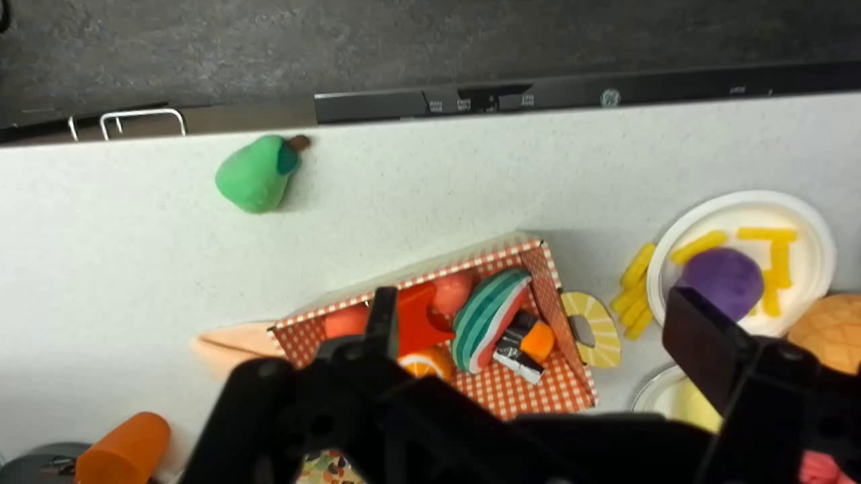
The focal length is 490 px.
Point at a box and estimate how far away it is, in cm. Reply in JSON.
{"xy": [568, 323], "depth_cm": 43.9}
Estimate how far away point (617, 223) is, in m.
0.502
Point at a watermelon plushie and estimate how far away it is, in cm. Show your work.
Pixel: (486, 322)
Opposite edges: (465, 303), (507, 327)
Size in pixels = √((507 - 465)² + (327 - 303)²) = 48 px
True size ≈ 4.7 cm
Distance = focal length × true size / size in pixels = 490 × 4.7 / 48 = 48.0 cm
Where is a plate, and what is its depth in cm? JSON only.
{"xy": [824, 249], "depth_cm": 48.3}
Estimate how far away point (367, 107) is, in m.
0.528
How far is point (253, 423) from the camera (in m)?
0.092
